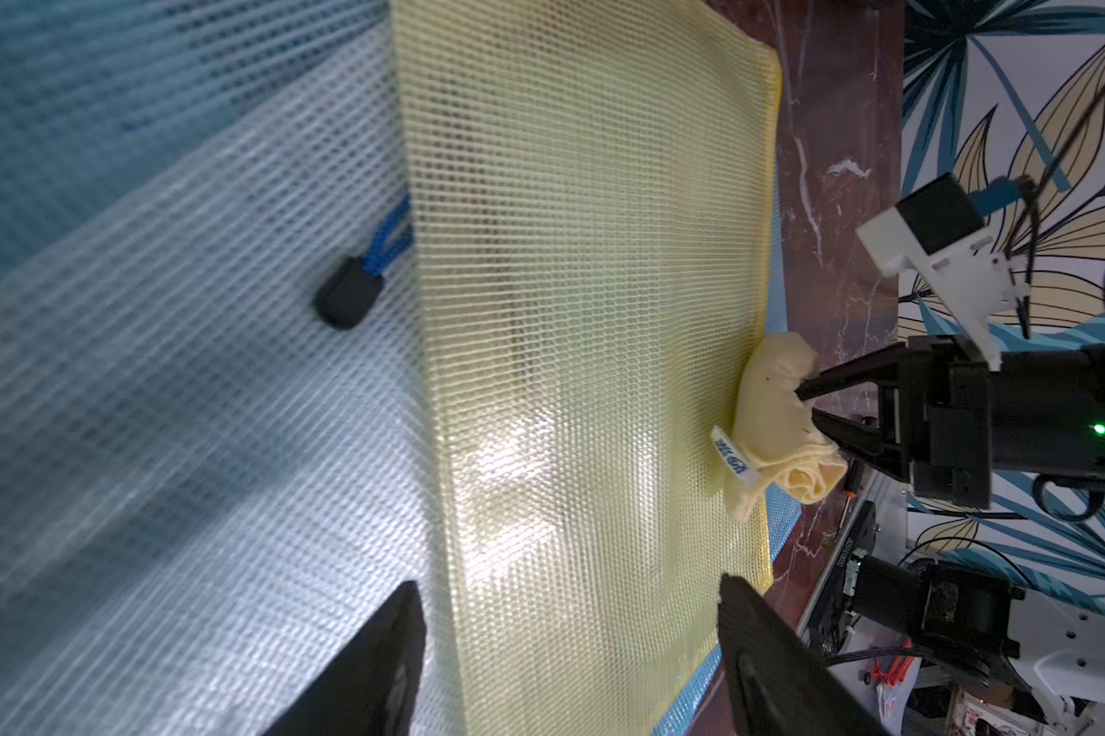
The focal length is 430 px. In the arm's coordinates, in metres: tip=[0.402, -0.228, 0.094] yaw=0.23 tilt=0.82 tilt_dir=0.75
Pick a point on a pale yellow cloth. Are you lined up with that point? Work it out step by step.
Pale yellow cloth: pixel (785, 446)
Going straight down, the gripper lands at: (438, 500)
Offset right in the image ≈ 0.170 m
Offset up in the image ≈ -0.008 m, after correcting for the viewing angle (in raw pixels, the point is above the landing spot)
Image right, in the arm's axes = (cos(yaw), sin(yaw)) = (cos(0.23), sin(0.23)) = (0.974, 0.228)
Image up, in the arm's axes = (-sin(yaw), cos(yaw)) = (-0.228, 0.974)
Move = offset right * image right + offset up * image up = 0.170 * (0.974, 0.228) + (-0.008) * (-0.228, 0.974) = (0.167, 0.031) m
Goal = tip + move = (0.402, -0.228) + (0.167, 0.031) = (0.569, -0.197) m
Length of the move = sqrt(0.167^2 + 0.031^2) = 0.170 m
Lined up (within 0.02 m)? 0.170 >= 0.02, so no
